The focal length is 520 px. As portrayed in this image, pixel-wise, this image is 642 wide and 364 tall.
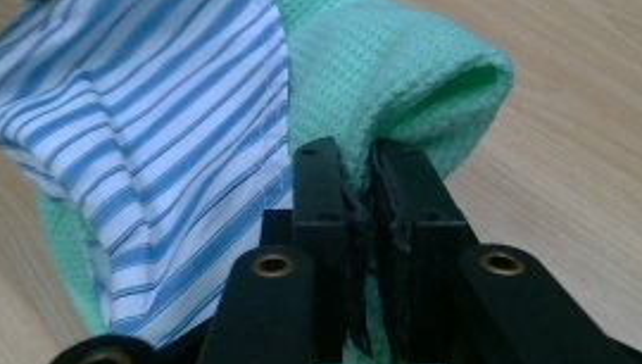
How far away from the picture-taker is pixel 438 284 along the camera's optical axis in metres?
0.08

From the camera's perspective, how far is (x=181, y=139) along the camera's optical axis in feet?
0.45

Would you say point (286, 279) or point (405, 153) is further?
point (405, 153)

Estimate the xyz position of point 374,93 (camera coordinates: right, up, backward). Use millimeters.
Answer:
(11, 18, -103)

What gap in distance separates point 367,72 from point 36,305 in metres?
0.16

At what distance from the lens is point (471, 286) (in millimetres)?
66

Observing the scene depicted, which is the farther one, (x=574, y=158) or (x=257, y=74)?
(x=574, y=158)

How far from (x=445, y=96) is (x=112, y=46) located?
98mm

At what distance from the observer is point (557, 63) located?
0.827 feet

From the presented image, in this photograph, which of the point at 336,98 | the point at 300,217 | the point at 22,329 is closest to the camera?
the point at 300,217

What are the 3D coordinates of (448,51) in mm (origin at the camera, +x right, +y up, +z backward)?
(25, 26, -99)

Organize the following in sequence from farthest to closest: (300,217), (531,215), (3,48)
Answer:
1. (531,215)
2. (3,48)
3. (300,217)

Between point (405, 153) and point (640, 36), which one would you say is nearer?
point (405, 153)

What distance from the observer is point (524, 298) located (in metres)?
0.06

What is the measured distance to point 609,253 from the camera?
20.7cm

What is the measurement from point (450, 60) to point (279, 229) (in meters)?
0.05

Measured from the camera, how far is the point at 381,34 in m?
0.12

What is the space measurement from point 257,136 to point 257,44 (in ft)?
0.11

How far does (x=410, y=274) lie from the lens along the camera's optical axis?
0.247 ft

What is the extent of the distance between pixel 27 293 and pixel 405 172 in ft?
0.58

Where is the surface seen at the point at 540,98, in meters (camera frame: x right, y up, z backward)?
(0.103, 0.039, -0.242)

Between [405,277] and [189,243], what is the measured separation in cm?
5.9

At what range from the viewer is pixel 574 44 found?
25.7 cm
